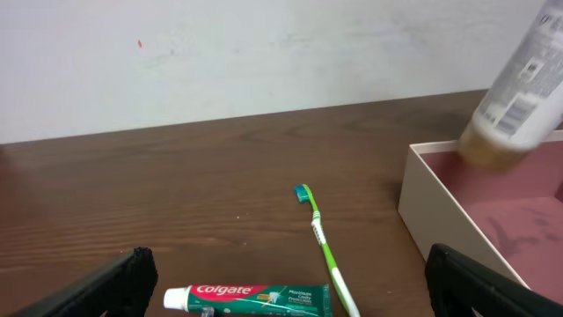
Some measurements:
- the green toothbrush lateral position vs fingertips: Right by 26 millimetres.
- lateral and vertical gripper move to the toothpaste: Left by 22 millimetres and down by 144 millimetres.
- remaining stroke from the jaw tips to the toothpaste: 96 millimetres.
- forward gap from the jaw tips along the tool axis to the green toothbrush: 246 millimetres.
